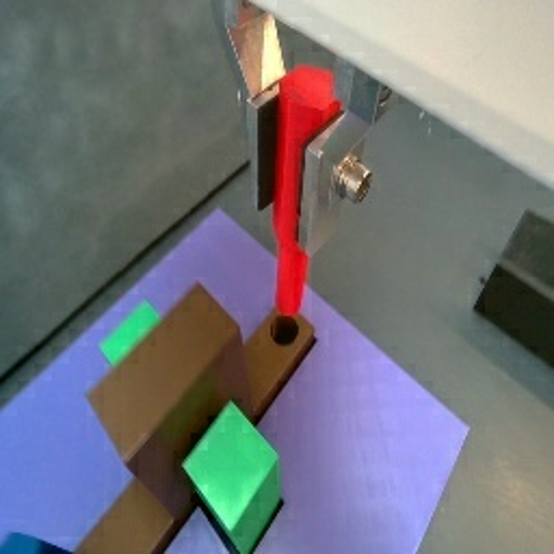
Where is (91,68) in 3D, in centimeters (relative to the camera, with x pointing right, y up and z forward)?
(-17.7, 15.7, 33.2)

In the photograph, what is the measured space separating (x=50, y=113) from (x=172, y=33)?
143mm

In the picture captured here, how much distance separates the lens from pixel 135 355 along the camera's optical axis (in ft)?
0.477

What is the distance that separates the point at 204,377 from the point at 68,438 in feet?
0.418

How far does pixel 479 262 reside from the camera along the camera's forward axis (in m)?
0.335

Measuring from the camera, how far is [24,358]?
0.302 metres

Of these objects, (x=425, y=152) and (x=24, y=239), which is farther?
(x=425, y=152)

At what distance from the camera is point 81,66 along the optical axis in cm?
32.7

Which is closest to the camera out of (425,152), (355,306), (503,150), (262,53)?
(503,150)

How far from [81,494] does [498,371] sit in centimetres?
31.3

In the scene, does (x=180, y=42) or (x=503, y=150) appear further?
(x=180, y=42)

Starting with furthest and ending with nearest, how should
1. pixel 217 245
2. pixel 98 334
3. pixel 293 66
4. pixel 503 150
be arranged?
1. pixel 293 66
2. pixel 217 245
3. pixel 98 334
4. pixel 503 150

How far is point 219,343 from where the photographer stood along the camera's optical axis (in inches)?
5.80

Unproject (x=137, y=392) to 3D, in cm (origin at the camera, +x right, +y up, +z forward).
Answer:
(-5.4, -3.5, 13.7)

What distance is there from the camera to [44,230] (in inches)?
12.22

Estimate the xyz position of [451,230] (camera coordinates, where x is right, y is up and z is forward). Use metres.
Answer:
(0.192, 0.039, 0.358)

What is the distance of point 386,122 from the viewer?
0.460m

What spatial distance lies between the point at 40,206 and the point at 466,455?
391 mm

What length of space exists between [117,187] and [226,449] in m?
0.267

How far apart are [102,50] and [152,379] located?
12.12 inches

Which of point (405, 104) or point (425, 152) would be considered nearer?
point (425, 152)

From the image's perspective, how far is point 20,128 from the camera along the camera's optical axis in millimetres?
302

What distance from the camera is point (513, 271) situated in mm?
266
